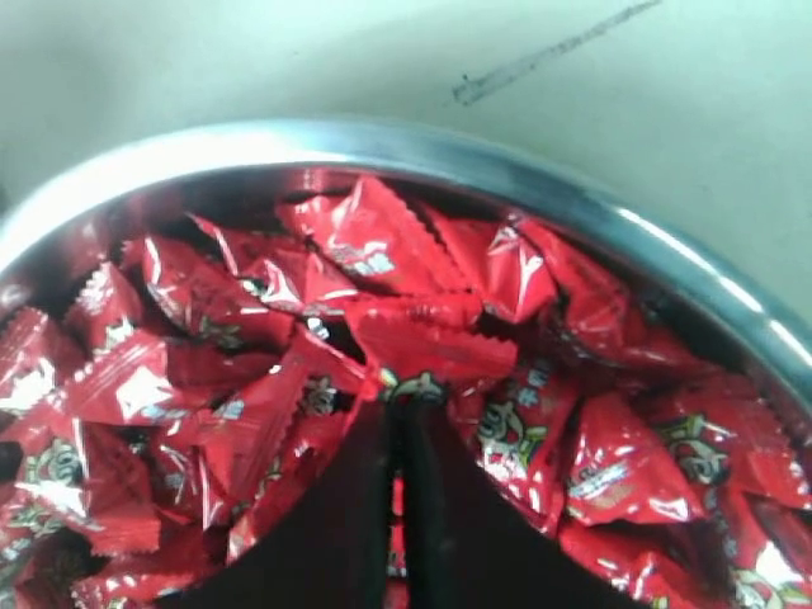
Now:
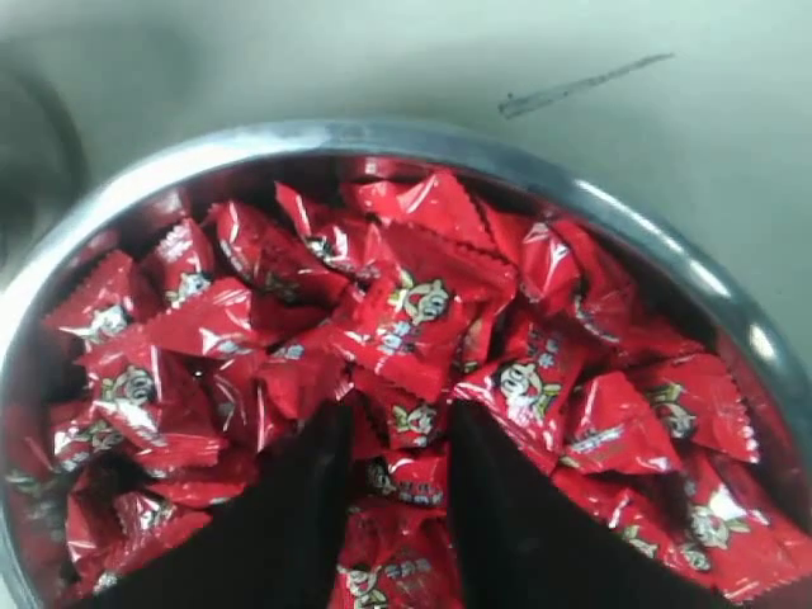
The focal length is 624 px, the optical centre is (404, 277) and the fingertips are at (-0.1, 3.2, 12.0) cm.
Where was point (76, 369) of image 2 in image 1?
[9, 445]
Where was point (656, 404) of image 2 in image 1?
[674, 442]
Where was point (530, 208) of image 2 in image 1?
[488, 211]
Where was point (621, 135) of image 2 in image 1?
[605, 109]
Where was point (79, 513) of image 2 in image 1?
[28, 606]
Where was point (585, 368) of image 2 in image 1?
[578, 405]
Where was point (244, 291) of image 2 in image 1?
[156, 345]
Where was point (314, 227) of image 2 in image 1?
[241, 264]
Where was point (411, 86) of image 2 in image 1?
[349, 79]
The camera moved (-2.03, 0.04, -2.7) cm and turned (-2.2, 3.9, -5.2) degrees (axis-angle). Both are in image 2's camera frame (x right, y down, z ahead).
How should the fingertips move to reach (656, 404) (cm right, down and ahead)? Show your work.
Same point in image 1: (674, 442)
Lens distortion: small
Corrected for the turn = (674, 442) rotated by (2.2, -3.9, 5.2) degrees = (608, 434)
Shift in x = 608 − 656 = -48 px
Pixels from centre = 608 − 404 = 204 px
Depth = (focal length × move right − pixels from centre × move ahead) / shift = (624 × (-2.03) − 204 × (-2.7)) / (-48) = (-1266.72 − (-550.8)) / (-48) = -715.92 / (-48) = 14.9 cm
Right of the camera = (x − centre x) × depth / focal length = (656 − 404) × 14.9 / 624 = 6.0 cm
Down from the camera = (y − centre y) × depth / focal length = (404 − 277) × 14.9 / 624 = 3.0 cm
From the fingertips = (right, down, depth) − fingertips = (6.0, 3.0, 14.9) − (-0.1, 3.2, 12.0) = (6.1, -0.2, 2.9) cm
Is that point where the fingertips would close? no
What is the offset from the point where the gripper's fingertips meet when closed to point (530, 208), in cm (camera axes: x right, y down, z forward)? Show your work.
Same point in image 1: (488, 211)
Lens distortion: small
Corrected for the turn = (488, 211) rotated by (2.2, -3.9, 5.2) degrees = (452, 193)
Shift in x = 452 − 530 = -78 px
Pixels from centre = 452 − 404 = 48 px
Depth = (focal length × move right − pixels from centre × move ahead) / shift = (624 × (-2.03) − 48 × (-2.7)) / (-78) = (-1266.72 − (-129.6)) / (-78) = -1137.12 / (-78) = 14.6 cm
Right of the camera = (x − centre x) × depth / focal length = (530 − 404) × 14.6 / 624 = 2.9 cm
Down from the camera = (y − centre y) × depth / focal length = (208 − 277) × 14.6 / 624 = -1.6 cm
From the fingertips = (right, down, depth) − fingertips = (2.9, -1.6, 14.6) − (-0.1, 3.2, 12.0) = (3.0, -4.8, 2.6) cm
Is that point where the fingertips would close? no
